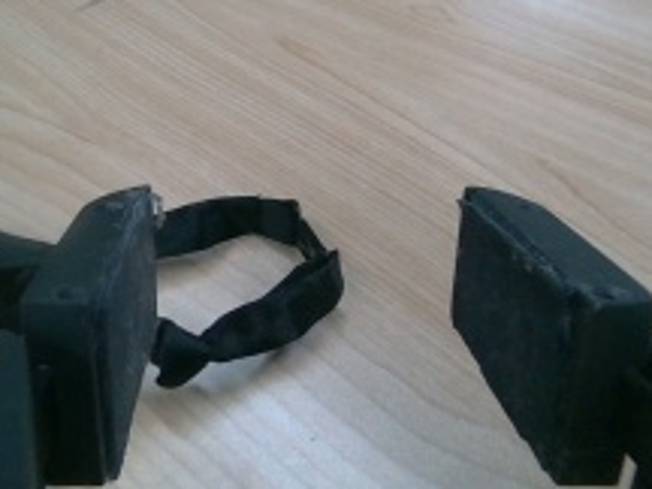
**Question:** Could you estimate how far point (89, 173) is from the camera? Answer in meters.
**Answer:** ~0.22 m

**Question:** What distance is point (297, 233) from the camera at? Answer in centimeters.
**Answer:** ~19 cm

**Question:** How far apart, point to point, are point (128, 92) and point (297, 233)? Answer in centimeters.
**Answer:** ~11 cm

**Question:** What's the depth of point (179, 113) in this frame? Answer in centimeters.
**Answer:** ~24 cm

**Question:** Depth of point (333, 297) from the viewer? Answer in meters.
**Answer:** ~0.18 m

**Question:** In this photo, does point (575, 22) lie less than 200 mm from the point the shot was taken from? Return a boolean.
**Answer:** false

